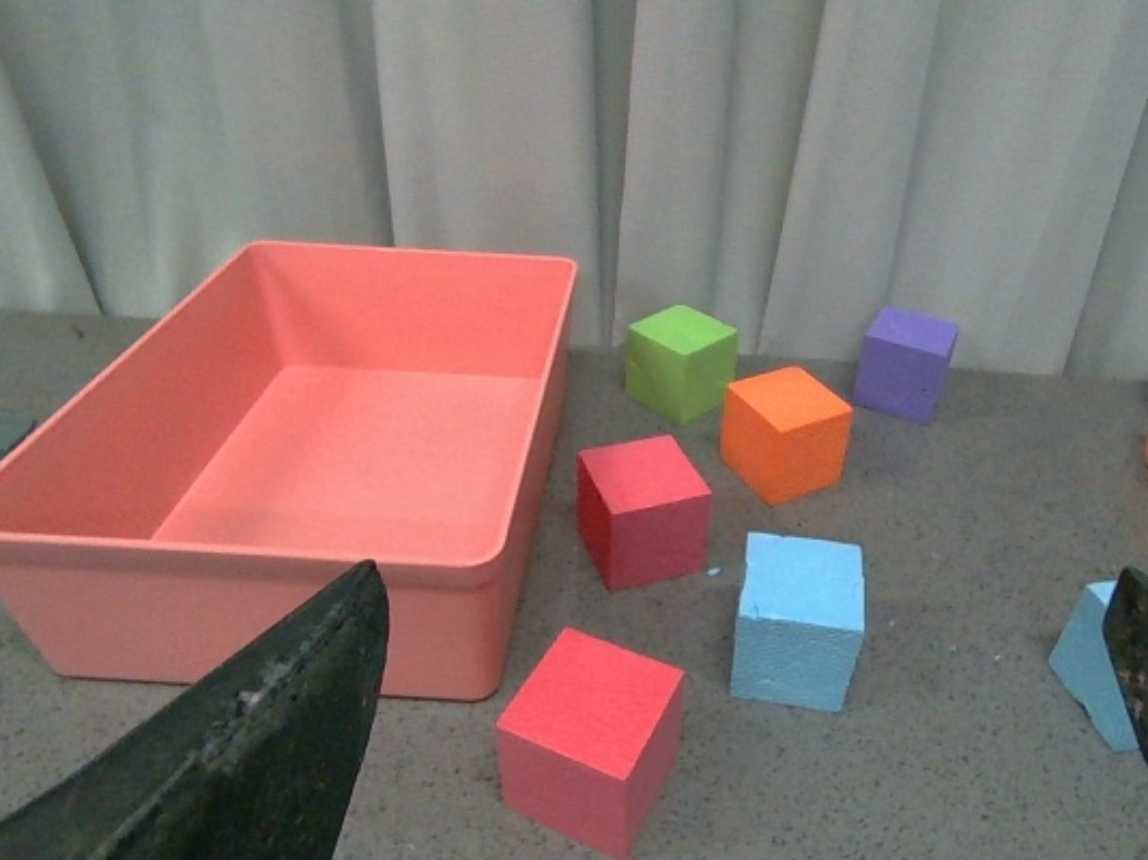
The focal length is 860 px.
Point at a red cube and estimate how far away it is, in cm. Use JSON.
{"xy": [587, 736], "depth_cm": 34.6}
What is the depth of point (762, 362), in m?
0.745
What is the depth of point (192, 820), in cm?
6.5
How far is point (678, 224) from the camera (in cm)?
69.5
